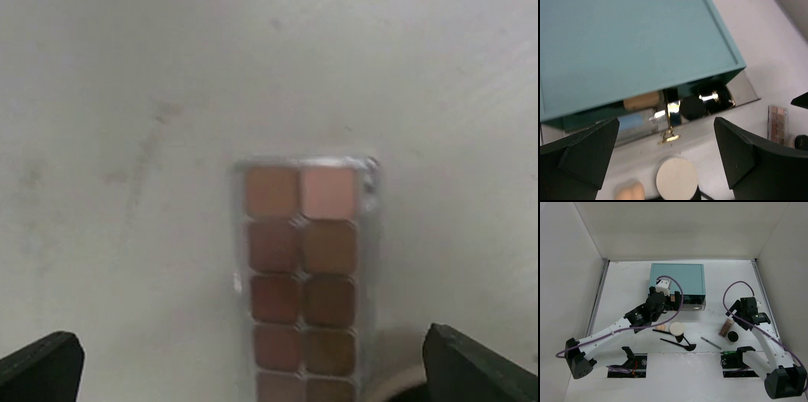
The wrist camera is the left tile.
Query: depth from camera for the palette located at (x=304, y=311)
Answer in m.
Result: Approximately 0.228 meters.
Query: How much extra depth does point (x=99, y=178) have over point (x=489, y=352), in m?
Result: 0.125 meters behind.
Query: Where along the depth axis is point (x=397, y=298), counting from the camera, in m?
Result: Depth: 0.220 meters.
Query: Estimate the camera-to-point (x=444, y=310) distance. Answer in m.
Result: I'd say 0.218 meters.
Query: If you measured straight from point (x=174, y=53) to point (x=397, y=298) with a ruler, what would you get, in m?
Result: roughly 0.121 meters
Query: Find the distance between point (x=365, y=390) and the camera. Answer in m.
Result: Estimated at 0.229 meters.
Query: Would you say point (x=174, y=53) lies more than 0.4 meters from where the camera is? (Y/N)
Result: N
